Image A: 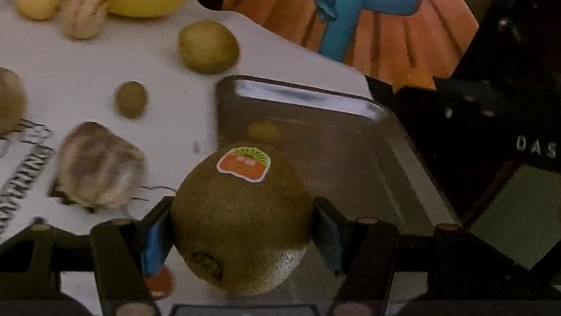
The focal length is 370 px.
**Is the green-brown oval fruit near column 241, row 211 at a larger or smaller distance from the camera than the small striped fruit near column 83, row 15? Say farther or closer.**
closer

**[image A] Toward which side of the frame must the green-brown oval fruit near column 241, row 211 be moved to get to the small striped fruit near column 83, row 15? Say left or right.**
left

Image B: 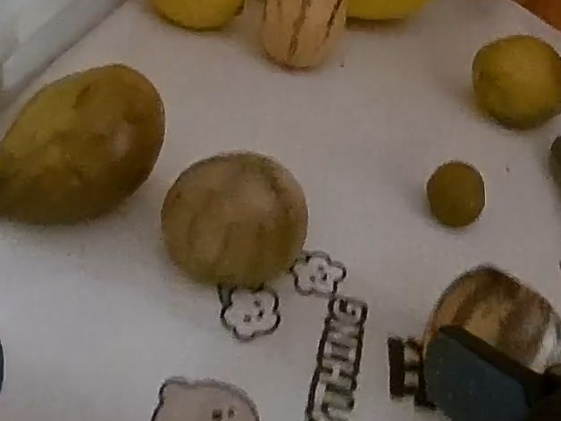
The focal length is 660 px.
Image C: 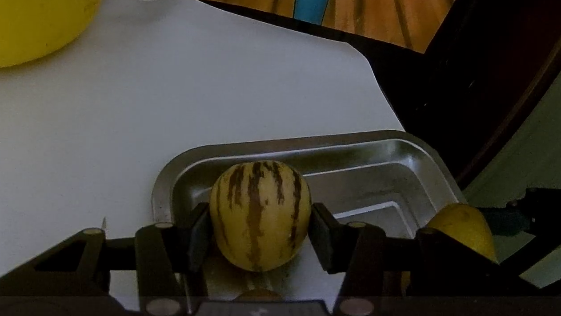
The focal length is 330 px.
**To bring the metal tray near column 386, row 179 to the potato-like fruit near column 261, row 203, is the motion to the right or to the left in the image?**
left

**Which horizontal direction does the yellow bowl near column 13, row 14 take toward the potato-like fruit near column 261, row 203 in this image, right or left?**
right

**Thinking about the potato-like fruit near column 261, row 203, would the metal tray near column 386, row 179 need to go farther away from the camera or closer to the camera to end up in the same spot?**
closer

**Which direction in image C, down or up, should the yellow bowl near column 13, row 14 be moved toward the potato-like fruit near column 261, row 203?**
down

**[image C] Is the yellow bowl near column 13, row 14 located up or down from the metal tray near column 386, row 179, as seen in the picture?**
up

